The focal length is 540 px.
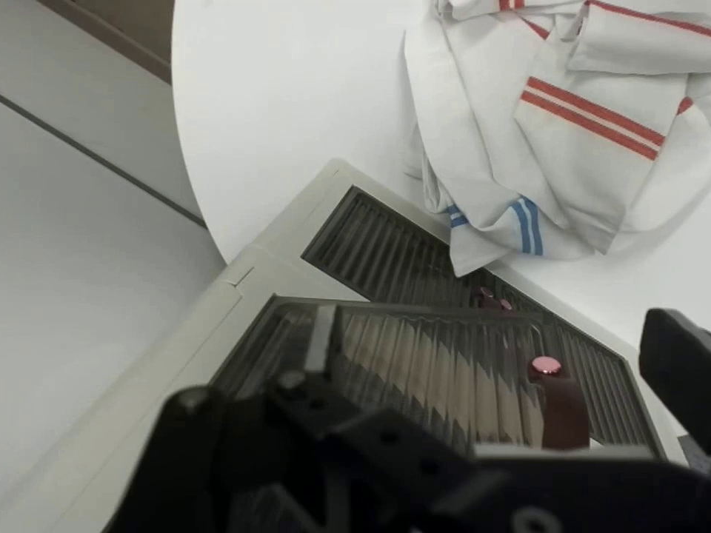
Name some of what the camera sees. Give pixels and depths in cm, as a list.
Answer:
- ribbed door [432,363]: 41.9 cm

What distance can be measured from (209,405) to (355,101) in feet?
1.883

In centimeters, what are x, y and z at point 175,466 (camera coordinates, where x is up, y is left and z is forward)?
(-3.3, 3.0, 9.2)

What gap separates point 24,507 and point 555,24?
557 mm

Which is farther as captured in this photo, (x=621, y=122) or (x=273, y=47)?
(x=273, y=47)

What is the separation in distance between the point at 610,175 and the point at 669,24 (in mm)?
134

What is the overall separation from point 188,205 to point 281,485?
95.7 cm

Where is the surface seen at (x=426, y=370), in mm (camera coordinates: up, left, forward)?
(-79, -55, 412)

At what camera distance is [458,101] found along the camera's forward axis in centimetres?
55.8

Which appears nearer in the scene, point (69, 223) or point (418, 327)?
point (418, 327)

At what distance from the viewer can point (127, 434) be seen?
10.31 inches

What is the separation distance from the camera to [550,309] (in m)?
0.645

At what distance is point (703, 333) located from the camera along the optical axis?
0.136 meters

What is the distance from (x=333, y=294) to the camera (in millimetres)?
435

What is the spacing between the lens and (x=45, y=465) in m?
0.237

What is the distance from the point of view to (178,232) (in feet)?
3.129

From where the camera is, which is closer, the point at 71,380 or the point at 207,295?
the point at 207,295

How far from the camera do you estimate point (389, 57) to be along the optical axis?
606 millimetres
